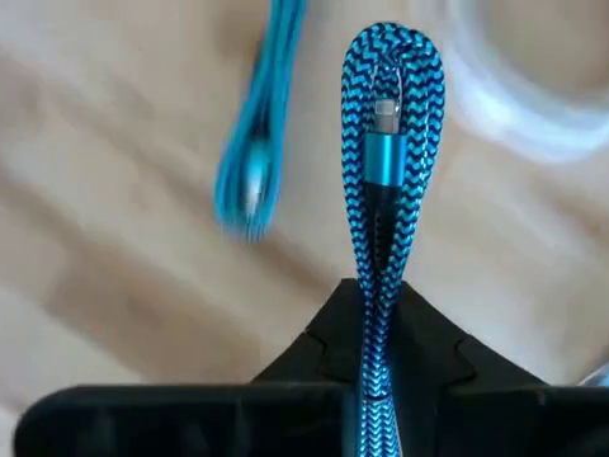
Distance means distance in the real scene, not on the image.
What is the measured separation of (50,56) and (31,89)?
1.8 centimetres

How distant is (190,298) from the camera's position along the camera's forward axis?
0.20 m

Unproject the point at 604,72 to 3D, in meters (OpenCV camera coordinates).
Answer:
(0.160, -0.083, 0.203)

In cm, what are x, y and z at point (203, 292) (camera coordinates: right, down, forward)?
(-4.7, 3.1, 20.1)

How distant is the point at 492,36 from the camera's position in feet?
0.67

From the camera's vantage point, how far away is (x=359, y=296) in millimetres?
91

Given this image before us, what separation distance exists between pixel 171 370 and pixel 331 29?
0.600 feet

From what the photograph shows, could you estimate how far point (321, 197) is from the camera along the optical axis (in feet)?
0.66

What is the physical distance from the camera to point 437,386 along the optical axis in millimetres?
60

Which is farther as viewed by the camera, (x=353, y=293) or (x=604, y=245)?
(x=604, y=245)

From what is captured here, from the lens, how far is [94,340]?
0.20 m

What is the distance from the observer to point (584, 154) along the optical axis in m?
0.20

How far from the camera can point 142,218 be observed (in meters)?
0.20

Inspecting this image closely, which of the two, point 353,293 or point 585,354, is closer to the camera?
point 353,293

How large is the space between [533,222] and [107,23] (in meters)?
0.23

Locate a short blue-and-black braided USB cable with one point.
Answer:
(386, 141)

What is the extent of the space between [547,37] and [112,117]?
224 mm

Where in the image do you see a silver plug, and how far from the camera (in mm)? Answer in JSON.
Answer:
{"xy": [382, 116], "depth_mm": 86}
